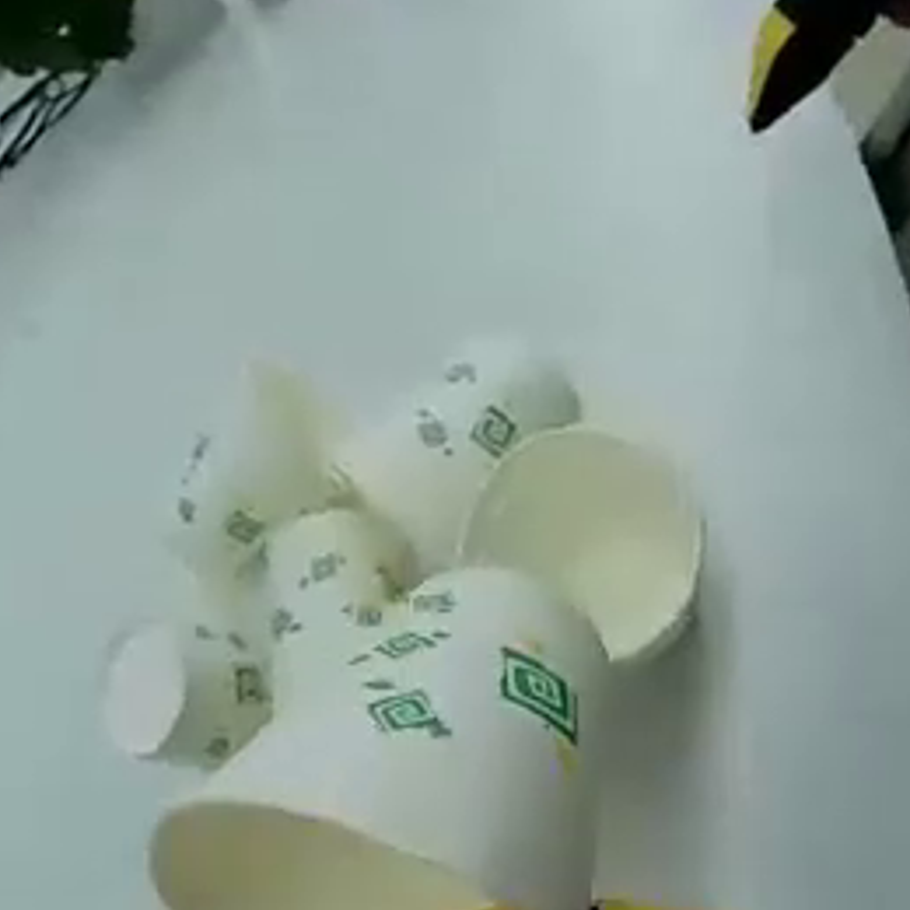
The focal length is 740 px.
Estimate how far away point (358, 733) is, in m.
0.09
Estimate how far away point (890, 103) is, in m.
0.30
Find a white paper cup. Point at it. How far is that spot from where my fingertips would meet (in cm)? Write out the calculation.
Where the fingertips would meet: pixel (552, 843), depth ≈ 12.4 cm
White paper cup: pixel (586, 512), depth ≈ 22.7 cm
Ahead = object depth - fingertip depth = 22.7 - 12.4 = 10.3 cm
Right of the fingertips ≈ 0.9 cm
Down from the fingertips ≈ -6.4 cm
Straight-line distance = √(ahead² + right² + down²) = √(10.3² + 0.9² + (-6.4)²) = 12.2 cm
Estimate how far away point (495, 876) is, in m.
0.08
